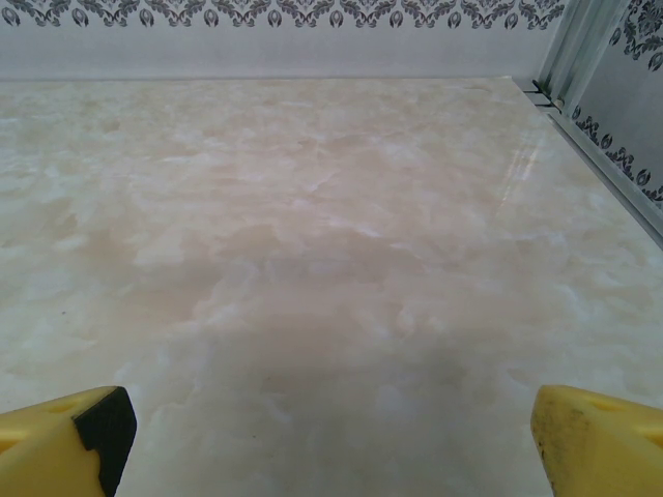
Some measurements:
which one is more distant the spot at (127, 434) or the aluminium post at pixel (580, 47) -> the aluminium post at pixel (580, 47)
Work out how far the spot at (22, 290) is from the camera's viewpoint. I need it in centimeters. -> 21.3 centimeters
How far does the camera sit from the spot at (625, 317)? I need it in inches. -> 8.5 inches
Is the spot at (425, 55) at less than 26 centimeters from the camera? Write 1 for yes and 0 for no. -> 0
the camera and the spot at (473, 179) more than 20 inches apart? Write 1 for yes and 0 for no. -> 0
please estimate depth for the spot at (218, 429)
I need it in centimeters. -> 16.9 centimeters
